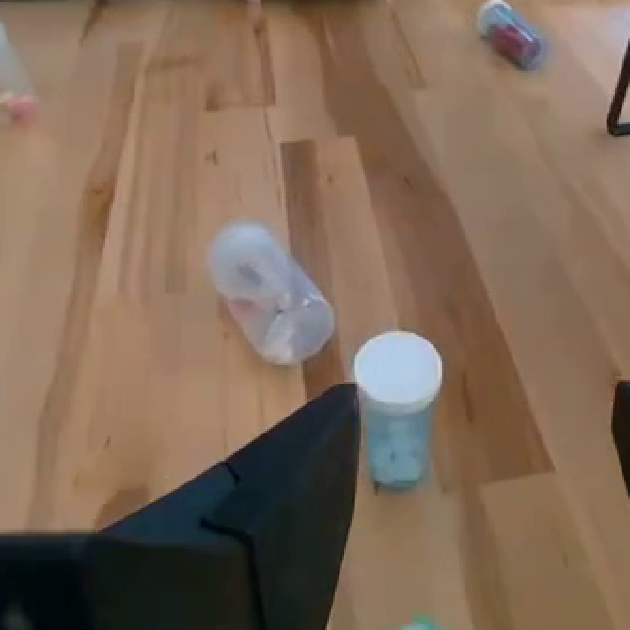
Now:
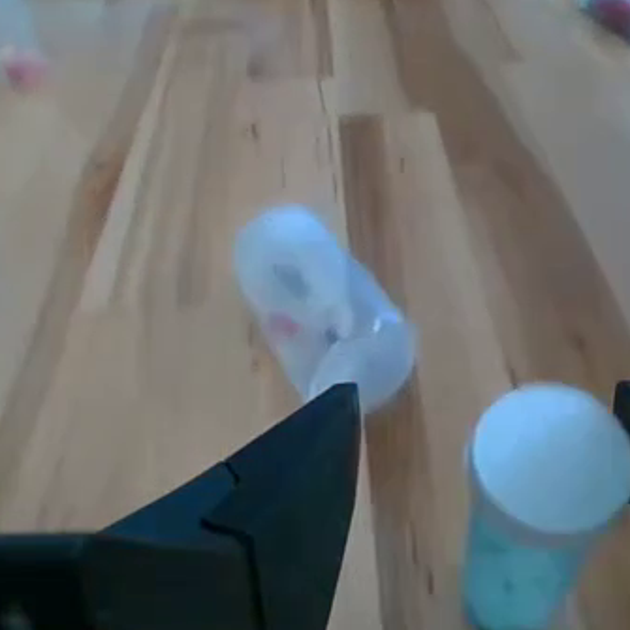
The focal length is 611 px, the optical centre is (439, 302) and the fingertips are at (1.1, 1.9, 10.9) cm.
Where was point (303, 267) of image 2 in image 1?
[257, 265]
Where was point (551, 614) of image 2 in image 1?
[422, 473]
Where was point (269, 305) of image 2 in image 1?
[234, 293]
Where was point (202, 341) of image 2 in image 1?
[187, 320]
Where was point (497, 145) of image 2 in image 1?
[403, 162]
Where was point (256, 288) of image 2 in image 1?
[224, 281]
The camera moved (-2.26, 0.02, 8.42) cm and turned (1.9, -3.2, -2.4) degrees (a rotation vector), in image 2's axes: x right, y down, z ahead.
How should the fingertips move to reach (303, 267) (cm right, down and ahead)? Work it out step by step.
Same point in image 1: (257, 265)
Lens distortion: small
Without the rotation = (257, 265) rotated by (-1.9, 3.2, 2.4) degrees = (295, 279)
Disparity in y = 279 - 267 = 12 px
Pixels from centre = 279 - 302 = -23 px
Depth = (focal length * move down - pixels from centre * move ahead) / disparity = (611 * 0.02 - (-23) * 8.42) / 12 = (12.22 - (-193.66)) / 12 = 205.88 / 12 = 17.2 cm
Right of the camera = (x - centre x) * depth / focal length = (303 - 439) * 17.2 / 611 = -3.8 cm
Down from the camera = (y - centre y) * depth / focal length = (267 - 302) * 17.2 / 611 = -1.0 cm
From the fingertips = (right, down, depth) - fingertips = (-3.8, -1.0, 17.2) - (1.1, 1.9, 10.9) = (-4.9, -2.9, 6.3) cm
If I closed now, would that point be between the fingertips? no
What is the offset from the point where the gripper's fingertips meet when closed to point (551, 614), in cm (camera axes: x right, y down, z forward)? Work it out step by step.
Same point in image 1: (422, 473)
Lens distortion: small
Without the rotation = (422, 473) rotated by (-1.9, 3.2, 2.4) degrees = (448, 495)
Disparity in y = 495 - 614 = -119 px
Pixels from centre = 495 - 302 = 193 px
Depth = (focal length * move down - pixels from centre * move ahead) / disparity = (611 * 0.02 - 193 * 8.42) / (-119) = (12.22 - 1625.06) / (-119) = -1612.84 / (-119) = 13.6 cm
Right of the camera = (x - centre x) * depth / focal length = (551 - 439) * 13.6 / 611 = 2.5 cm
Down from the camera = (y - centre y) * depth / focal length = (614 - 302) * 13.6 / 611 = 6.9 cm
From the fingertips = (right, down, depth) - fingertips = (2.5, 6.9, 13.6) - (1.1, 1.9, 10.9) = (1.4, 5.0, 2.7) cm
If I closed now, would that point be between the fingertips? no
